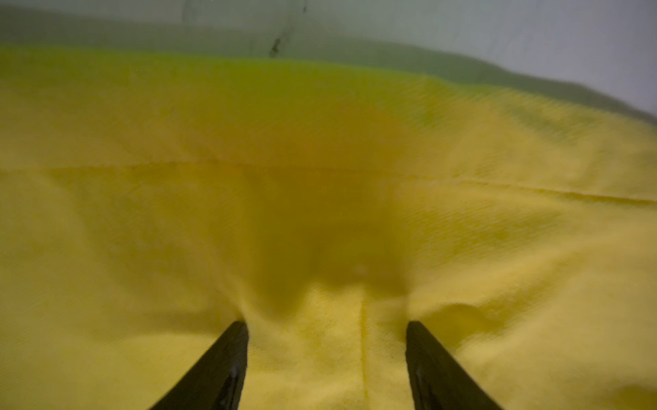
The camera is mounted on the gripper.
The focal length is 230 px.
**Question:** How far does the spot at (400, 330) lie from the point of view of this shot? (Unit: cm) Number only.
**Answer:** 9.9

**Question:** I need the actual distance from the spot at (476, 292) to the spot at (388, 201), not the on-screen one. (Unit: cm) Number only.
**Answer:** 5.3

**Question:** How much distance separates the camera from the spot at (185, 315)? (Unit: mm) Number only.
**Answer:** 94

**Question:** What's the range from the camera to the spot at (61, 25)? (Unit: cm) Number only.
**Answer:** 6.3

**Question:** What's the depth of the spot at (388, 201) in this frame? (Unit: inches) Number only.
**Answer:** 3.2

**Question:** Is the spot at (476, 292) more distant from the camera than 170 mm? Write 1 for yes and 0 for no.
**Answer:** 0

